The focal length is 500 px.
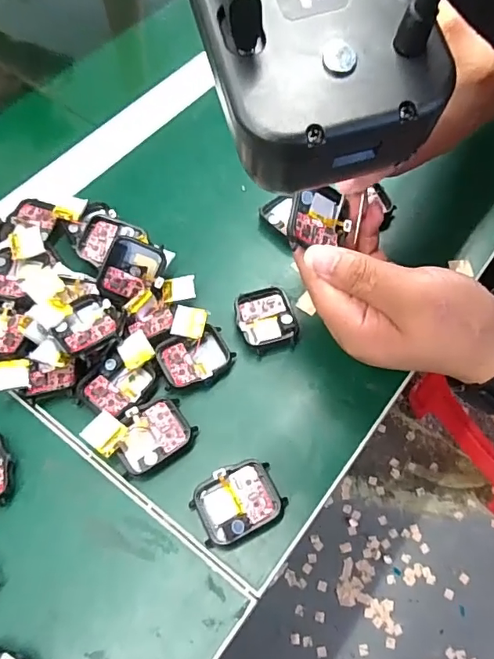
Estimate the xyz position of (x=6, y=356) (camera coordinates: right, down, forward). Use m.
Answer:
(-0.149, 0.018, 0.322)

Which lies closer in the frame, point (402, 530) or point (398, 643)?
point (398, 643)

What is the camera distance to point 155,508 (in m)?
0.288

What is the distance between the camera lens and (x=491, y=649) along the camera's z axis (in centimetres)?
81.3

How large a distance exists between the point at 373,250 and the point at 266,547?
191 millimetres

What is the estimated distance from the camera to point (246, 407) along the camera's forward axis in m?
0.314

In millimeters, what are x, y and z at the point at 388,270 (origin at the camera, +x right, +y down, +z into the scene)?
(77, -31, 264)

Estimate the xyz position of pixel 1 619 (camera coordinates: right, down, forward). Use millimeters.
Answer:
(-125, 150, 261)

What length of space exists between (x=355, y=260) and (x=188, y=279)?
123 millimetres

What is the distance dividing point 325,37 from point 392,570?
3.178ft

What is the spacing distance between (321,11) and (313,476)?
0.238m

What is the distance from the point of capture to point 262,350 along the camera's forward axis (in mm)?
331

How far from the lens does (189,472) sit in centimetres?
29.3

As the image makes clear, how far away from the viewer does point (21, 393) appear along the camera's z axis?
31.7cm

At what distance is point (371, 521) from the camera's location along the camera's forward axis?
3.077 ft

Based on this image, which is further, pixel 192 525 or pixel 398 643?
pixel 398 643

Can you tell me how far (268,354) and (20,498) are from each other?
170 millimetres

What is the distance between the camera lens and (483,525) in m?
0.922

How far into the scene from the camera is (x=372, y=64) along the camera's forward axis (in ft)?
0.346

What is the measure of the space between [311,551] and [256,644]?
0.182m

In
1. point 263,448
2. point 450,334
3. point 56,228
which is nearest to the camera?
point 450,334

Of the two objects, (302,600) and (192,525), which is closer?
(192,525)

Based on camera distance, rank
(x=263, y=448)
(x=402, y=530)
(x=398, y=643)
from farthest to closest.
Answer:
(x=402, y=530)
(x=398, y=643)
(x=263, y=448)
